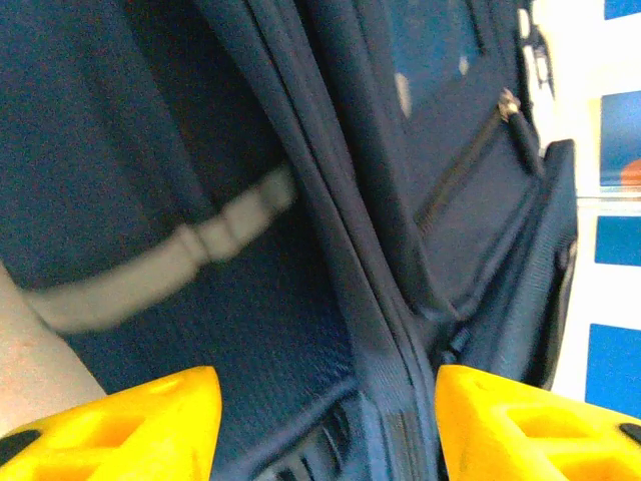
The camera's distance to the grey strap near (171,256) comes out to 4.6 inches.
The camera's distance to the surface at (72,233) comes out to 4.1 inches.
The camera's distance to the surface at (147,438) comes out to 2.4 inches.
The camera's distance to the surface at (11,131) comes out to 3.7 inches.
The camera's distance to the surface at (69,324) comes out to 4.3 inches.
